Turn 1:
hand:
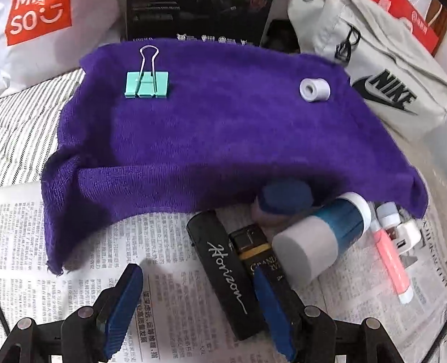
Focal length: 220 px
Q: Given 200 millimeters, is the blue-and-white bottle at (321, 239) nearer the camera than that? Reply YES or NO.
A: YES.
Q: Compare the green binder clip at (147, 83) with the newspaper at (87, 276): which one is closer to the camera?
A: The newspaper.
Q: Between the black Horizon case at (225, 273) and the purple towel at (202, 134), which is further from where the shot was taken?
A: The purple towel.
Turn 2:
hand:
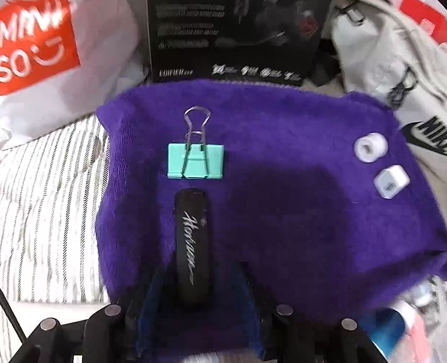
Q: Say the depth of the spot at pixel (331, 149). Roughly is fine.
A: 220 millimeters.
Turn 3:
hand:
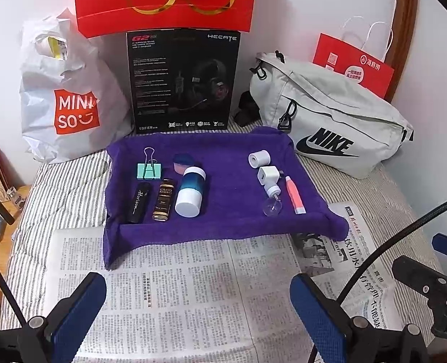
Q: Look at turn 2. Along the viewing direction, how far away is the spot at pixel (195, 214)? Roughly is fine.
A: 144 millimeters.
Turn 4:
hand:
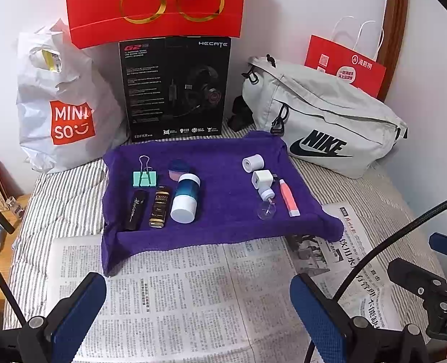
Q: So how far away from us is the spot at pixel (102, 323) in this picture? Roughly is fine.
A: 203 millimeters.
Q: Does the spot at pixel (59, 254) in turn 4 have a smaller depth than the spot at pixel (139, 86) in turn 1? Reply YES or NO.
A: NO.
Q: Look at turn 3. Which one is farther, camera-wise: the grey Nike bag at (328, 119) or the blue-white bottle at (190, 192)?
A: The grey Nike bag.
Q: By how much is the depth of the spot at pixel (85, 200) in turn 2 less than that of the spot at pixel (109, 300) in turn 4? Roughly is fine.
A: 73 millimeters.
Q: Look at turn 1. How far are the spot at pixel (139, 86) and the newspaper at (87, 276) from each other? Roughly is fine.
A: 175 millimeters.
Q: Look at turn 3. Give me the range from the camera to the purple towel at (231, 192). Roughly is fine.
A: 371 millimeters.
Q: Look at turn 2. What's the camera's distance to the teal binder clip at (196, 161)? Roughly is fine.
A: 167 millimeters.
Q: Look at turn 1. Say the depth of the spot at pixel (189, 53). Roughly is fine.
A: 237 millimeters.
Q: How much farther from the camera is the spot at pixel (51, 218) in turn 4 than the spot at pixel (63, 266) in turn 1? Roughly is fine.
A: 201 millimeters.
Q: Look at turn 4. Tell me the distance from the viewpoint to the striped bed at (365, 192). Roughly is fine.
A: 454 millimeters.
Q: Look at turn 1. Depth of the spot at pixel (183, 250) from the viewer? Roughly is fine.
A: 128 millimeters.
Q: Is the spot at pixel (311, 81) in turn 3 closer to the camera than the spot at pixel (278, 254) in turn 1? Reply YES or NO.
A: NO.
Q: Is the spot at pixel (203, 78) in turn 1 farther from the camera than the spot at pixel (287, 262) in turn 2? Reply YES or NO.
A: YES.
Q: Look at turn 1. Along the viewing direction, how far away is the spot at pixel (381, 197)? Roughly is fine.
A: 183 millimeters.
